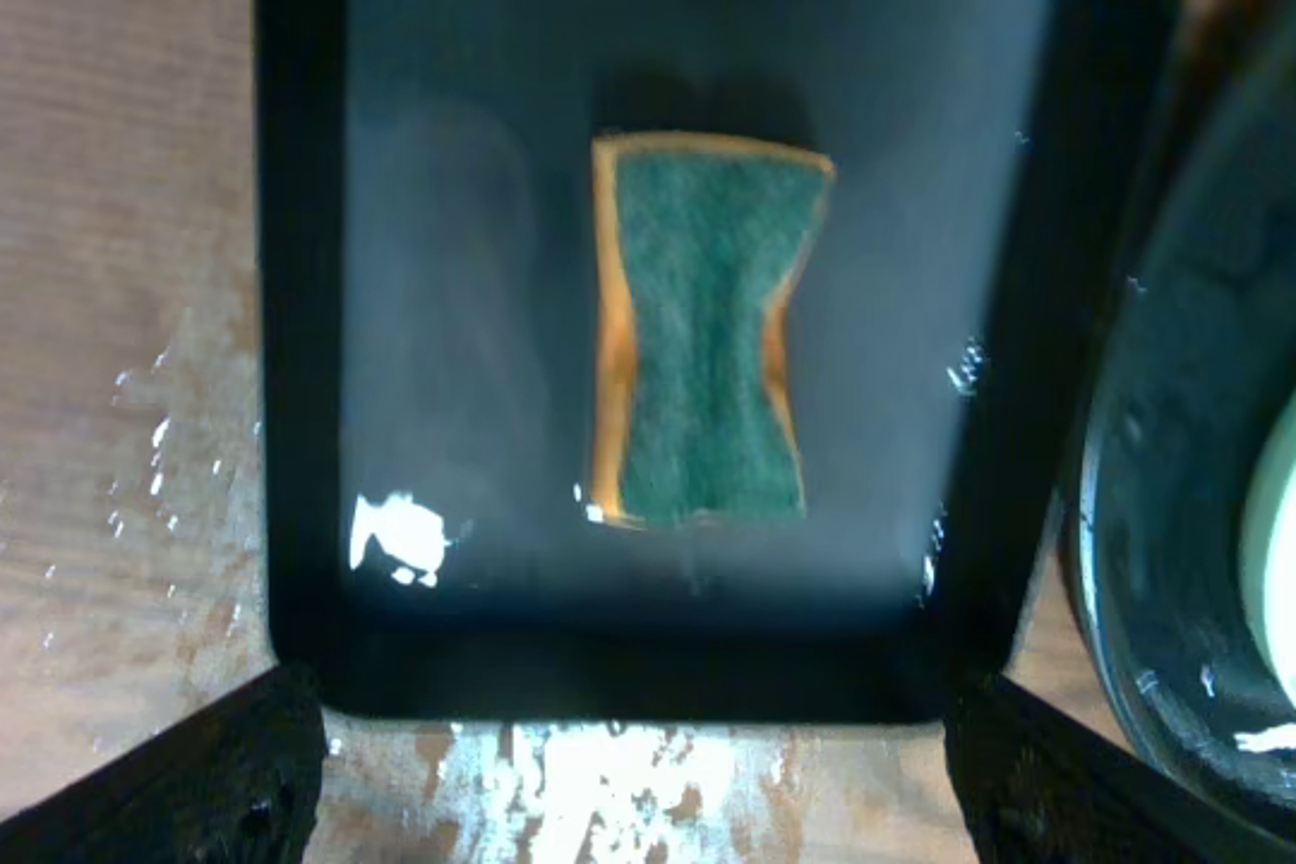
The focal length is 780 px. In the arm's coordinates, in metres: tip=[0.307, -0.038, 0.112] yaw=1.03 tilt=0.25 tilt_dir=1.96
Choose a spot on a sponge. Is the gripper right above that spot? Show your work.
Sponge: at (709, 200)
Spot straight below the gripper: (567, 442)
Offset right in the image ≈ 0.029 m
Offset up in the image ≈ 0.062 m
Image right, in the arm's axes = (cos(yaw), sin(yaw)) = (cos(1.03), sin(1.03)) = (0.515, 0.857)
Image up, in the arm's axes = (-sin(yaw), cos(yaw)) = (-0.857, 0.515)
Move = offset right × image right + offset up × image up = 0.029 × (0.515, 0.857) + 0.062 × (-0.857, 0.515) = (-0.038, 0.057) m
Target = tip + move = (0.307, -0.038) + (-0.038, 0.057) = (0.269, 0.019) m
Length of the move = √((-0.038)² + 0.057²) = 0.069 m
Lined up (within 0.02 m)? 0.069 ≥ 0.02, so no
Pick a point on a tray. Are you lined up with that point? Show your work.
Tray: at (814, 620)
Spot straight below the gripper: (567, 442)
Offset right in the image ≈ 0.074 m
Offset up in the image ≈ -0.059 m
Image right, in the arm's axes = (cos(yaw), sin(yaw)) = (cos(1.03), sin(1.03)) = (0.515, 0.857)
Image up, in the arm's axes = (-sin(yaw), cos(yaw)) = (-0.857, 0.515)
Move = offset right × image right + offset up × image up = 0.074 × (0.515, 0.857) + (-0.059) × (-0.857, 0.515) = (0.089, 0.033) m
Target = tip + move = (0.307, -0.038) + (0.089, 0.033) = (0.396, -0.005) m
Length of the move = √(0.089² + 0.033²) = 0.095 m
Lined up (within 0.02 m)? 0.095 ≥ 0.02, so no
